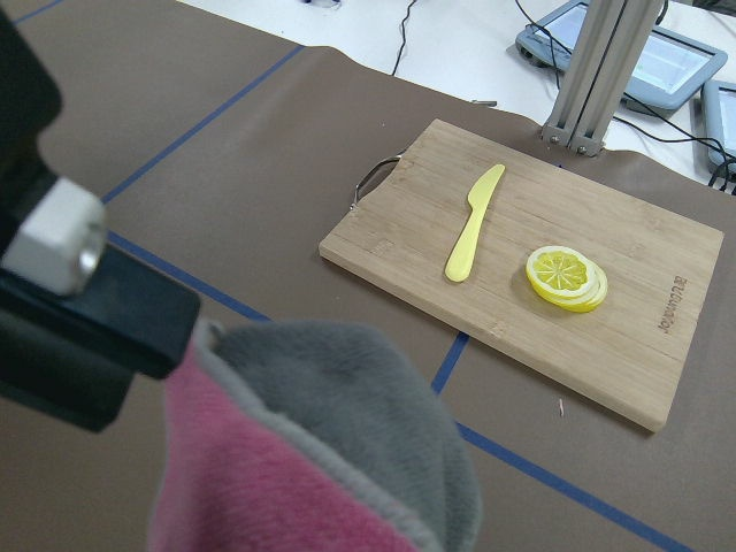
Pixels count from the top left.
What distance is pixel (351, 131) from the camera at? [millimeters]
634
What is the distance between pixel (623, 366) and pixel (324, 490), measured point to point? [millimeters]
372
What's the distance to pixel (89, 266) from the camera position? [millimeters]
123
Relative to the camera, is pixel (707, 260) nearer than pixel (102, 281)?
No
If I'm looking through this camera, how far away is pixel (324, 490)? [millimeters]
131
